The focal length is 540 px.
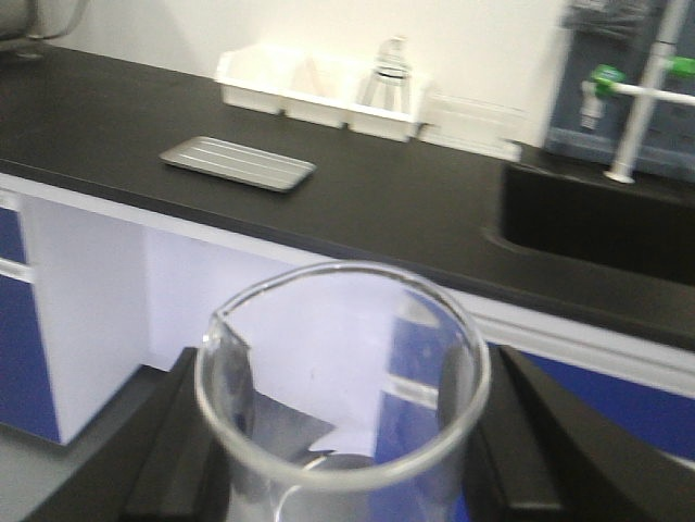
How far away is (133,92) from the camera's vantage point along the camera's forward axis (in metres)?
1.282

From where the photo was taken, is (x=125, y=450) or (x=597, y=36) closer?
(x=125, y=450)

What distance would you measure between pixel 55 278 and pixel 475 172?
0.852 meters

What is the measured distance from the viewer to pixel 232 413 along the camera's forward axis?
0.339 ft

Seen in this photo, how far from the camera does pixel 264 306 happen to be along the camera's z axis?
4.69 inches

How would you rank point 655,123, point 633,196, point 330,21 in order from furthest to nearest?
point 330,21, point 655,123, point 633,196

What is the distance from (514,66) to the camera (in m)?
1.299

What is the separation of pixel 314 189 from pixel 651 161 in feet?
2.637

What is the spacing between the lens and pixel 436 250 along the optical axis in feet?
2.574

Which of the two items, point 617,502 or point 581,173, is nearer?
point 617,502

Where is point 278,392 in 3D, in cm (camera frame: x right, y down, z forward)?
(-1.5, 3.4, 12.3)

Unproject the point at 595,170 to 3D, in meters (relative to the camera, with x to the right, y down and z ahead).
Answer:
(0.558, -0.163, 1.210)

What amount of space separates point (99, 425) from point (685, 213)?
1406 millimetres

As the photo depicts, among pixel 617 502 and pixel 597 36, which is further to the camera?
pixel 597 36

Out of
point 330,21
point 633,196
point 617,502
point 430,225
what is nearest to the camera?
point 617,502

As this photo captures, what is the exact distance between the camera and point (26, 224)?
0.943 m

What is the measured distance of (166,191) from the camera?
83.9cm

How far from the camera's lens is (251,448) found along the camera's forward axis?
0.090 metres

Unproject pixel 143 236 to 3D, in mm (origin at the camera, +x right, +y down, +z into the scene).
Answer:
(-483, -15, 1288)

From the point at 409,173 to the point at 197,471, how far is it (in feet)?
3.265

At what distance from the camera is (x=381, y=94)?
1300 millimetres

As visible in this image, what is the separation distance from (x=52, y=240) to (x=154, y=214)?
1.015 feet

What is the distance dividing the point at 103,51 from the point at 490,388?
1.731 metres
